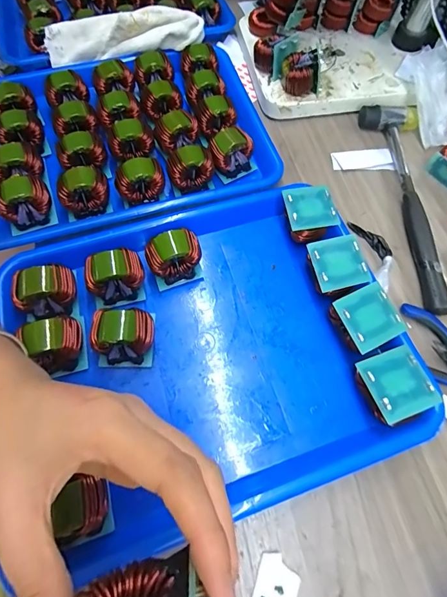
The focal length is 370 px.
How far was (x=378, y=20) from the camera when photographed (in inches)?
17.84

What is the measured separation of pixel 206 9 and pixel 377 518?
617mm

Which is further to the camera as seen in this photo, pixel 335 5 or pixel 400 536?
pixel 335 5

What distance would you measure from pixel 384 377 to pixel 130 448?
213mm

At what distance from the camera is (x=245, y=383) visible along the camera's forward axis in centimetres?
33.2

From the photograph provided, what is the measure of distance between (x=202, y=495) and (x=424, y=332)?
0.287m

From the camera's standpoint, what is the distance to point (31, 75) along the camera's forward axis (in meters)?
0.417

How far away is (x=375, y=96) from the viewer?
0.433m

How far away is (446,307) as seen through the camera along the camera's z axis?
34.7 cm

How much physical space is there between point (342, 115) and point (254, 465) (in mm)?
410

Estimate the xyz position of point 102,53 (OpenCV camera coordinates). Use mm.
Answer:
(-159, -321, 424)

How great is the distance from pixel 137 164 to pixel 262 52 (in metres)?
0.231

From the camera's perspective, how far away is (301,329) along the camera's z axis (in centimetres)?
34.9

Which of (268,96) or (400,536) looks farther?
(268,96)

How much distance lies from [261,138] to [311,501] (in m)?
0.370

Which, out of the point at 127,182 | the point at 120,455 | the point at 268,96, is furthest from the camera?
the point at 268,96

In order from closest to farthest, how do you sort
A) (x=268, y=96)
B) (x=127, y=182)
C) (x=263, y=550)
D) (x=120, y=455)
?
1. (x=120, y=455)
2. (x=263, y=550)
3. (x=127, y=182)
4. (x=268, y=96)

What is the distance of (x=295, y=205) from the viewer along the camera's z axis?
342 mm

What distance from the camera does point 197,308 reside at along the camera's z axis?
1.162 feet

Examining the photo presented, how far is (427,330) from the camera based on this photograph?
0.350m

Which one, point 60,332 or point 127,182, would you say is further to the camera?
point 127,182

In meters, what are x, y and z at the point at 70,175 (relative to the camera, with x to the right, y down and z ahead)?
(-0.153, -0.125, 0.347)

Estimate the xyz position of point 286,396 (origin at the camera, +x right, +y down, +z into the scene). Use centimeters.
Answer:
(5.2, 7.7, 33.0)
